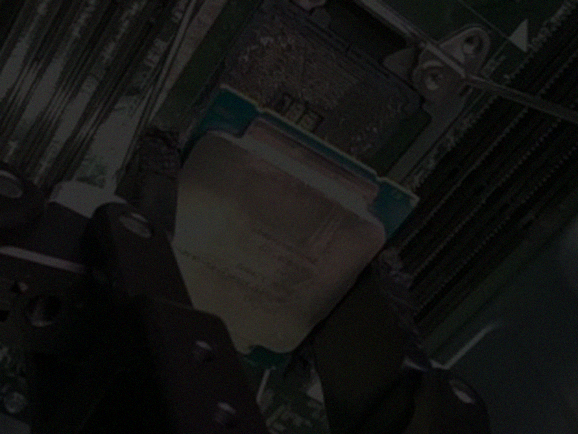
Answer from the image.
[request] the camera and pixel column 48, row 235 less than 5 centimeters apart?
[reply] Nope
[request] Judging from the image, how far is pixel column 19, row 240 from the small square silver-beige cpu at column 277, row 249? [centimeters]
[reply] 6.0
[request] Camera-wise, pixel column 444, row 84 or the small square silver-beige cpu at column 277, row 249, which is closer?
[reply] small square silver-beige cpu at column 277, row 249
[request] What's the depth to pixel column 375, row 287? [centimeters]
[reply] 14.7
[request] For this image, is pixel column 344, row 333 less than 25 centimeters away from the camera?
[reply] Yep
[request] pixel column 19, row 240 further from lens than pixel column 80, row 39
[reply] Nope
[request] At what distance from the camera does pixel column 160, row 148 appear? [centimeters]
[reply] 14.0
